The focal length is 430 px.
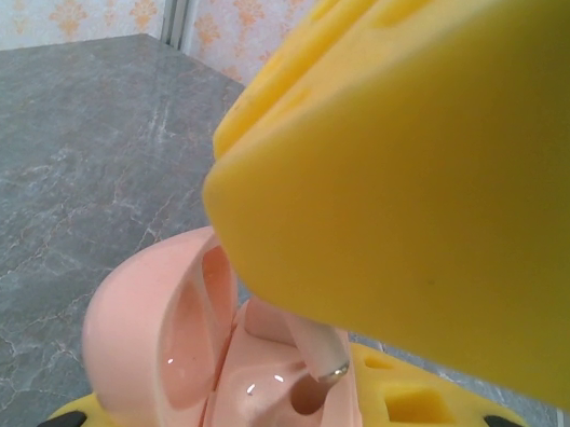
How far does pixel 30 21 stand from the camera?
1.749ft

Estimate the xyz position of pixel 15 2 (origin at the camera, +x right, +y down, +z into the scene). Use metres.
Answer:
(-0.329, -0.258, 0.505)

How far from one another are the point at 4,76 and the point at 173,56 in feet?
0.87

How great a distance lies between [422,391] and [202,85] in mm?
614

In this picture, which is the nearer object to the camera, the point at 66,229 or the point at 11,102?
the point at 66,229

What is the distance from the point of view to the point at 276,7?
0.66 metres

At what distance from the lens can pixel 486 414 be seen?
63 millimetres

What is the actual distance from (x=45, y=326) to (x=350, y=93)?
11.54 inches

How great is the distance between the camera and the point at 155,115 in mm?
512

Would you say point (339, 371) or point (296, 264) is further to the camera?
point (339, 371)

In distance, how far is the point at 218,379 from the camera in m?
0.06

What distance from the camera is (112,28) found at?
654 mm

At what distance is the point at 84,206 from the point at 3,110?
0.17 metres

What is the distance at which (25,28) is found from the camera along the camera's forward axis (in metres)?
0.53

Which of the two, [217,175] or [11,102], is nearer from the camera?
[217,175]

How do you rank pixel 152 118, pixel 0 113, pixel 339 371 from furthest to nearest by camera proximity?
pixel 152 118, pixel 0 113, pixel 339 371

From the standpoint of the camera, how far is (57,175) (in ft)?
1.23

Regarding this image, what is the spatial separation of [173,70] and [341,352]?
0.64 metres

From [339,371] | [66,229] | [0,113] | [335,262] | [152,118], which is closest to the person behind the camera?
[335,262]

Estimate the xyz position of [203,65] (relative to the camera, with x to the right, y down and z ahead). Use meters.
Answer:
(-0.134, -0.243, 0.691)

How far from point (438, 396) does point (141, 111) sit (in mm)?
509

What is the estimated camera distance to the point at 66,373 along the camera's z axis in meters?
0.25

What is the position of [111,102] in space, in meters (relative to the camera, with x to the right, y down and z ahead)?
(-0.208, -0.133, 0.503)
